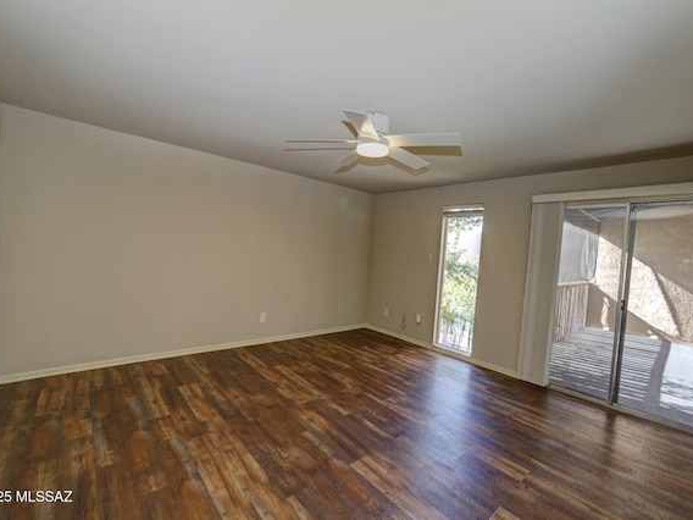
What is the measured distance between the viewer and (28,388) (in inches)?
117

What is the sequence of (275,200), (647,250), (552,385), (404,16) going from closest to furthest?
(404,16)
(647,250)
(552,385)
(275,200)

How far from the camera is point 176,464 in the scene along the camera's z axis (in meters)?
2.07

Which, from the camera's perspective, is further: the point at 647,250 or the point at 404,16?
the point at 647,250

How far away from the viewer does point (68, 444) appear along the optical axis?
2.22m

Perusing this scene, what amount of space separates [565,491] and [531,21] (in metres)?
2.64

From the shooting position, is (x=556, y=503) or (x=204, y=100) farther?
(x=204, y=100)

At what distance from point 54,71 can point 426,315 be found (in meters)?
4.71

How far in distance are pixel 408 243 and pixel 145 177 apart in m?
3.69

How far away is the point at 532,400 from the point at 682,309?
159 centimetres

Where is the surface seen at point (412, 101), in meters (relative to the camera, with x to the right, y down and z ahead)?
(0.46, -1.09, 2.20)

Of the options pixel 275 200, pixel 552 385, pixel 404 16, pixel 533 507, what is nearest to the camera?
pixel 404 16

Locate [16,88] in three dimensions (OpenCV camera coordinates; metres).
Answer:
(-2.53, -1.32, 2.57)

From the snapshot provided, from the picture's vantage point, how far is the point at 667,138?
250 centimetres

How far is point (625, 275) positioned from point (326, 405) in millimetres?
3253

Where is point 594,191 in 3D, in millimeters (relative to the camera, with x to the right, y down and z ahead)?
(2609, -723, 3288)

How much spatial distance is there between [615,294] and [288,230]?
13.4 ft

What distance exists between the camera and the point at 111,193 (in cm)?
347

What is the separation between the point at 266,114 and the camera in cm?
263

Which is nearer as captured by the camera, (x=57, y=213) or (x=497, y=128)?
(x=497, y=128)

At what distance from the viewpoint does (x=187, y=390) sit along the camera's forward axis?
3092 mm

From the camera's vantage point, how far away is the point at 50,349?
325 cm

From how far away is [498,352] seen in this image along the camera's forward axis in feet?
13.4
